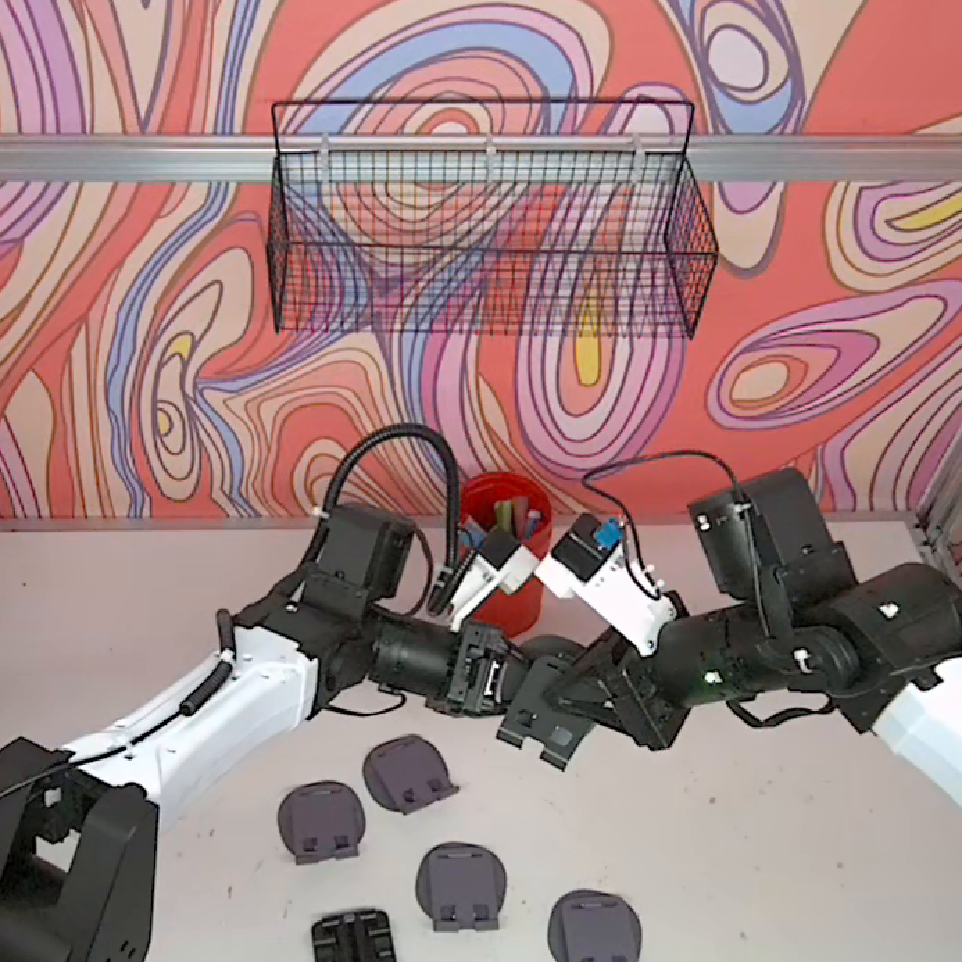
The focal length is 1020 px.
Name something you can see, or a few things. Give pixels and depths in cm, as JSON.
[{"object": "grey phone stand", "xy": [594, 937], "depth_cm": 89.4}, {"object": "grey phone stand", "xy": [404, 772], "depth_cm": 99.8}, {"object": "grey phone stand", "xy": [322, 821], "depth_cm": 96.9}, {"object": "grey phone stand", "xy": [461, 887], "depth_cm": 92.4}]
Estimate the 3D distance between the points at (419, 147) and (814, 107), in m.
0.355
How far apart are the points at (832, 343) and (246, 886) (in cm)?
82.9
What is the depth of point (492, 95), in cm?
90.0
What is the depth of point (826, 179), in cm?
96.0
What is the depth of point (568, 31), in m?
0.865
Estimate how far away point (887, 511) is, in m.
1.274
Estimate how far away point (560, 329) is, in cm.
108.5
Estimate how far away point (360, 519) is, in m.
0.720
